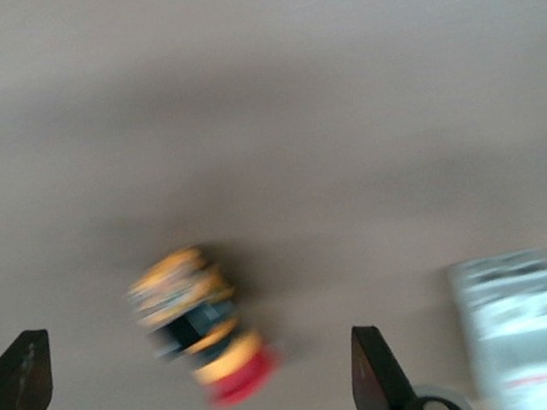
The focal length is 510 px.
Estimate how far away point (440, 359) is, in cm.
26.6
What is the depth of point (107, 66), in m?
0.256
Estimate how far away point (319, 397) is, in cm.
28.3
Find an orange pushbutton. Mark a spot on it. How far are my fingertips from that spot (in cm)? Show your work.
Where the fingertips would meet: at (200, 336), depth: about 16.4 cm
Orange pushbutton: at (201, 322), depth: about 24.9 cm
Forward = object depth - fingertip depth = 24.9 - 16.4 = 8.5 cm
Right of the fingertips: about -0.5 cm
Down from the fingertips: about 2.4 cm
Distance = sqrt(forward^2 + right^2 + down^2) = sqrt(8.5^2 + (-0.5)^2 + 2.4^2) = 8.8 cm
